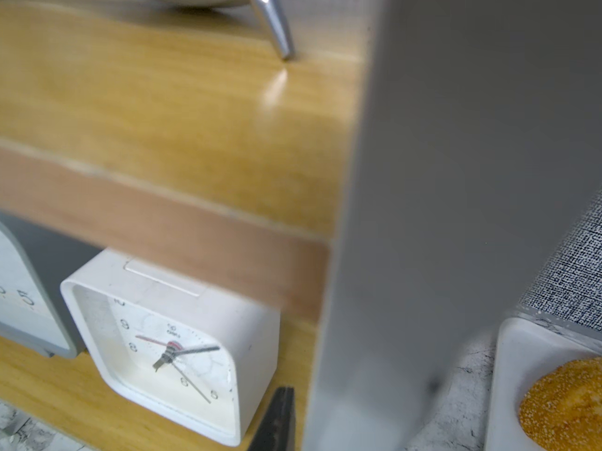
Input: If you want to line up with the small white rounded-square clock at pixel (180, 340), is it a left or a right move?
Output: To line up with the small white rounded-square clock at pixel (180, 340), the gripper must shift left.
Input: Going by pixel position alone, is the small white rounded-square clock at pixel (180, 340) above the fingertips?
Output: Yes.
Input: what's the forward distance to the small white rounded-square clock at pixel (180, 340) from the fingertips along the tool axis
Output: The remaining forward travel before the fingers are even with the small white rounded-square clock at pixel (180, 340) is 4.4 centimeters.
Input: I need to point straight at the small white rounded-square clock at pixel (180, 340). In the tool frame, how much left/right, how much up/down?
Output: In the end effector's frame, pointing the fingers straight at the small white rounded-square clock at pixel (180, 340) calls for a shift of 6.5 centimeters left and 2.1 centimeters down.
